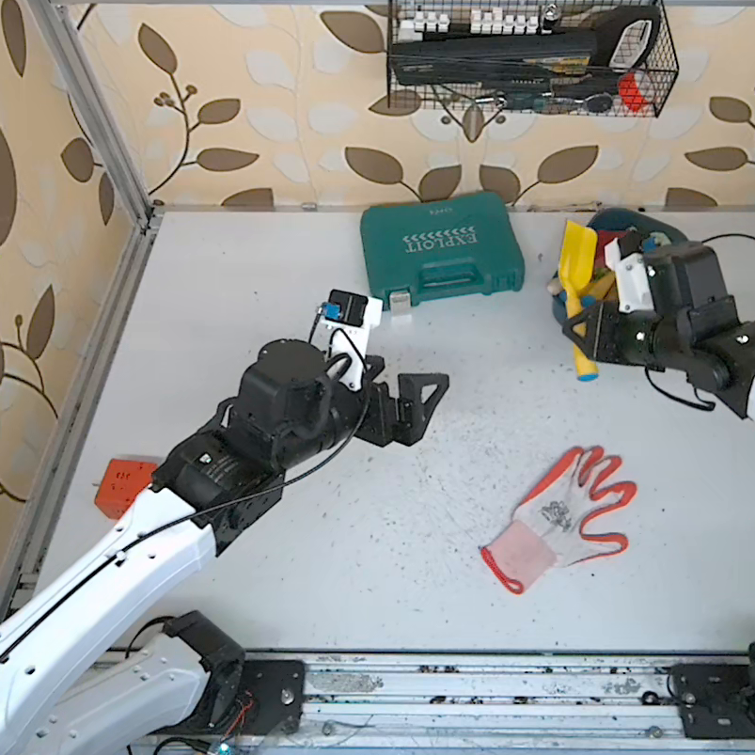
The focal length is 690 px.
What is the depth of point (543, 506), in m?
0.885
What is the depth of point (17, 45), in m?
0.932
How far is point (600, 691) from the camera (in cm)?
76.5
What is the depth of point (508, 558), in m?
0.849
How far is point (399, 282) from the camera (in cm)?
106.5
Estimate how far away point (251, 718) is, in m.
0.739
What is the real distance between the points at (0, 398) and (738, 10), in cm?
112.0
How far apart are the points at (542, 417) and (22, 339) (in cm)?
72.2
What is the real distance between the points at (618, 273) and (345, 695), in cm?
55.7
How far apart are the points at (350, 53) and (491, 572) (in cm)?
73.8
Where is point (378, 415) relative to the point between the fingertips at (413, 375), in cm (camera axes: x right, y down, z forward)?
-3.0, 2.3, -10.3
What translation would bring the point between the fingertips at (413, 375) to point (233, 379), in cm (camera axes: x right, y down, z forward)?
-14.0, -2.5, -19.6
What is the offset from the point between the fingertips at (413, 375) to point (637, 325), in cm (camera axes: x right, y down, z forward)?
23.3, -5.7, -3.8
